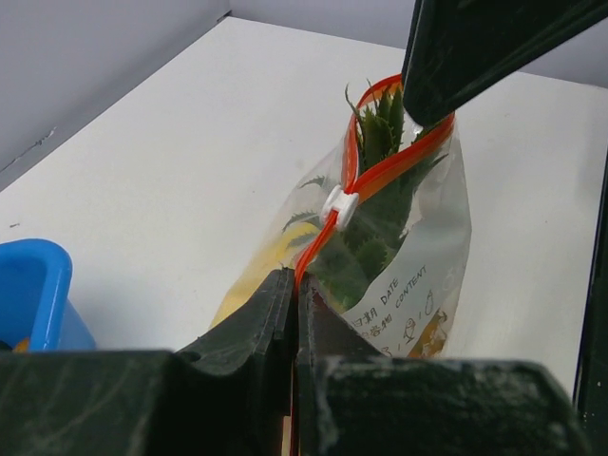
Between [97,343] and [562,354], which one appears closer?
[562,354]

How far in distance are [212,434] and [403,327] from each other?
5.90 inches

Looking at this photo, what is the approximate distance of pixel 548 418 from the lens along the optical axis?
31 mm

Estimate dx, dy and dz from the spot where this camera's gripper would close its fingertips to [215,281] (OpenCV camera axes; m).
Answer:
(-0.092, 0.039, 0.292)

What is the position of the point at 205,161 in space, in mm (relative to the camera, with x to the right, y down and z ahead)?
(-134, -91, 565)

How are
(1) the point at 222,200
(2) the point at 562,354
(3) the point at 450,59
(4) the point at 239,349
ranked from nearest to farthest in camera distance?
(4) the point at 239,349 → (3) the point at 450,59 → (2) the point at 562,354 → (1) the point at 222,200

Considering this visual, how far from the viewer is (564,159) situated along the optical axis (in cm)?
51.8

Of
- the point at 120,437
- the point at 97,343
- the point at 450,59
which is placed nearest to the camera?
the point at 120,437

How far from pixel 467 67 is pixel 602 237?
1.392ft

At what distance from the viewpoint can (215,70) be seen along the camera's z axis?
71.2 cm

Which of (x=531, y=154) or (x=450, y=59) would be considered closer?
(x=450, y=59)

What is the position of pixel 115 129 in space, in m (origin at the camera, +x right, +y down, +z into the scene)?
(-0.285, -0.148, 0.626)

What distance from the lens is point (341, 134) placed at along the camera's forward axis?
574 millimetres

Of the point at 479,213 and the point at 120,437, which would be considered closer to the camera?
the point at 120,437

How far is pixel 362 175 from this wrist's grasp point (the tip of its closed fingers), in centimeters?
4.6

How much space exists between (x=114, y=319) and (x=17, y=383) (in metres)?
0.432

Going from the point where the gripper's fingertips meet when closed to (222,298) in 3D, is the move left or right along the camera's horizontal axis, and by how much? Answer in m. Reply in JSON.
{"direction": "left", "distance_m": 0.082}

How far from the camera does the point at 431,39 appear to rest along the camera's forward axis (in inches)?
4.65

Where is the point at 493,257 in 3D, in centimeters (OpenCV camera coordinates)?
(20.2, 3.2, 43.3)

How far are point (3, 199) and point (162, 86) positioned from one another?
293mm

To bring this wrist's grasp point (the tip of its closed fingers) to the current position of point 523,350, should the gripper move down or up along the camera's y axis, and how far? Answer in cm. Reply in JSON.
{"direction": "down", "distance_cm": 9.3}

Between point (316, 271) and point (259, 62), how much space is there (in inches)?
25.79

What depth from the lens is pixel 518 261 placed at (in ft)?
1.407

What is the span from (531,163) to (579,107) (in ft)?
0.497

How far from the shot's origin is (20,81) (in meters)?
0.582

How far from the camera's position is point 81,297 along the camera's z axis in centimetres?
44.1

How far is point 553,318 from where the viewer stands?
38.7 cm
